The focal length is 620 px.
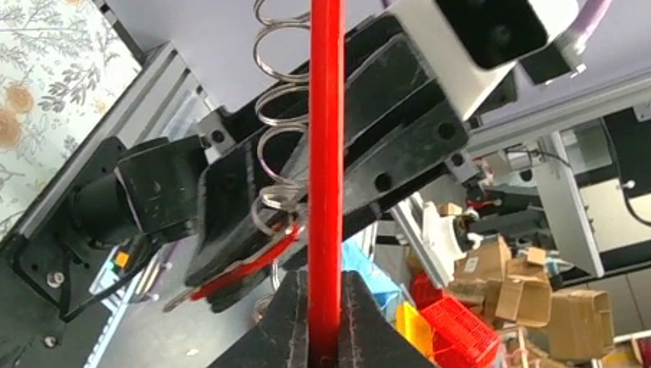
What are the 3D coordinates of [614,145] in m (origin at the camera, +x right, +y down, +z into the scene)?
(0.433, -0.057, 0.916)

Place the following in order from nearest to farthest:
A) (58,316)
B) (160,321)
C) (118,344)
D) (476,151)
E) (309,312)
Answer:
(309,312) < (58,316) < (118,344) < (160,321) < (476,151)

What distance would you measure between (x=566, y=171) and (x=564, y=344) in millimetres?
3295

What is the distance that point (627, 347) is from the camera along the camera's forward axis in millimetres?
4134

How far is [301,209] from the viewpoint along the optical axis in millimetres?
217

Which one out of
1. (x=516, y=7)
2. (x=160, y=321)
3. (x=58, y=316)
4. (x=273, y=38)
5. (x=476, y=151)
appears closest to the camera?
(x=516, y=7)

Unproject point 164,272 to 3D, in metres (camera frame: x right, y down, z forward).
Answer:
(-0.175, 0.096, 0.674)

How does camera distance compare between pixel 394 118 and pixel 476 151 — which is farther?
pixel 476 151

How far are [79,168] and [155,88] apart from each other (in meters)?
0.193

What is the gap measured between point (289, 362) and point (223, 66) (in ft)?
2.662

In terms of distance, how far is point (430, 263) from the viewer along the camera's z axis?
151.5 centimetres

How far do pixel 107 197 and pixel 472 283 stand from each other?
3.495 metres

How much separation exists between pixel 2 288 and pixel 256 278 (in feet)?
1.267

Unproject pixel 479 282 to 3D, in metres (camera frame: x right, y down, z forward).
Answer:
(0.954, 0.612, 3.805)

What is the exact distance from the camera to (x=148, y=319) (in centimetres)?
63.7

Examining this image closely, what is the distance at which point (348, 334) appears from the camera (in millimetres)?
101

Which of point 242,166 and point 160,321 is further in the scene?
point 160,321

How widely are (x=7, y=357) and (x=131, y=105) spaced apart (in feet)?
1.087

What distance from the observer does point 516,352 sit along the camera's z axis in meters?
3.749

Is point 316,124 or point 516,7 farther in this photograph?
point 516,7

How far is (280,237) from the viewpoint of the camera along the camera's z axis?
20.6 cm

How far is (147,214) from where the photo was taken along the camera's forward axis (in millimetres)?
527

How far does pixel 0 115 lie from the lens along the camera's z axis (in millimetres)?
557
